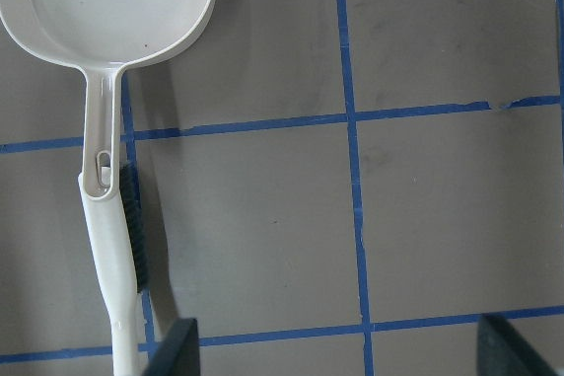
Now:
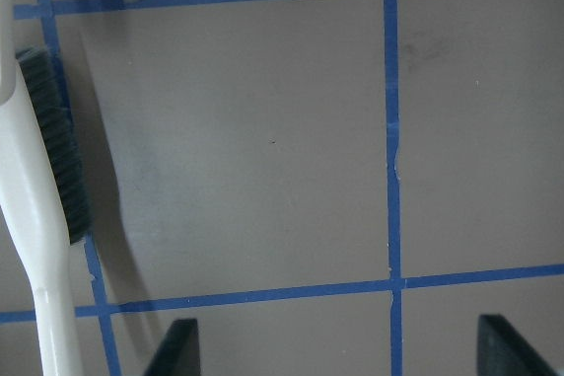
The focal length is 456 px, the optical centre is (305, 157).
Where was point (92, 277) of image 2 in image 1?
[145, 321]
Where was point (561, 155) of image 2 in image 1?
[480, 230]
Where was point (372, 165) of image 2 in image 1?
[344, 237]
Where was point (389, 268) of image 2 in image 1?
[361, 315]
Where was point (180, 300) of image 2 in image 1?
[208, 339]
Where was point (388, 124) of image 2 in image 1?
[355, 209]
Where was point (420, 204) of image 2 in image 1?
[381, 266]
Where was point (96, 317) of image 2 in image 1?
[146, 352]
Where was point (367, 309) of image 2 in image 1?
[346, 347]
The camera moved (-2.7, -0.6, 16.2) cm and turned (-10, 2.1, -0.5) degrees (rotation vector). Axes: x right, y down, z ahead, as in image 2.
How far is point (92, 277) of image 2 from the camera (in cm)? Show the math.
In image 1: (145, 321)
Lens distortion: small
Corrected for the turn = (145, 321) rotated by (10, -2.1, 0.5) degrees = (133, 236)
Parallax in x = 133 - 92 = 41 px
Pixels from centre = 133 - 305 = -172 px
Depth = (focal length · move right - pixels from centre · move ahead) / parallax = (456 · (-2.7) - (-172) · 16.2) / 41 = (-1231.2 - (-2786.4)) / 41 = 1555.2 / 41 = 37.9 cm
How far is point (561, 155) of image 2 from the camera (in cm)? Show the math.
In image 1: (480, 230)
Lens distortion: small
Corrected for the turn = (480, 230) rotated by (10, -2.1, 0.5) degrees = (459, 151)
Parallax in x = 459 - 561 = -102 px
Pixels from centre = 459 - 305 = 154 px
Depth = (focal length · move right - pixels from centre · move ahead) / parallax = (456 · (-2.7) - 154 · 16.2) / (-102) = (-1231.2 - 2494.8) / (-102) = -3726 / (-102) = 36.5 cm
